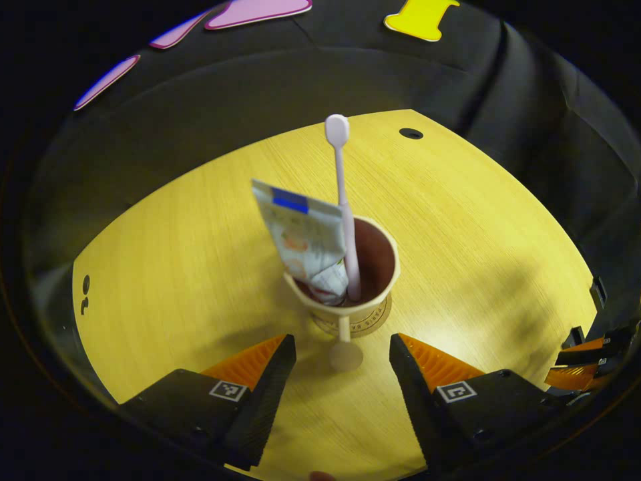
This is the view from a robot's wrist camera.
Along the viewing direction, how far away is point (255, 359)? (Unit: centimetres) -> about 10.3cm
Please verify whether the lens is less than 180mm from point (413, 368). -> yes
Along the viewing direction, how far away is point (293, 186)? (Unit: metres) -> about 0.322m
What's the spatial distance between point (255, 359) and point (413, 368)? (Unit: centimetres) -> about 9.0cm
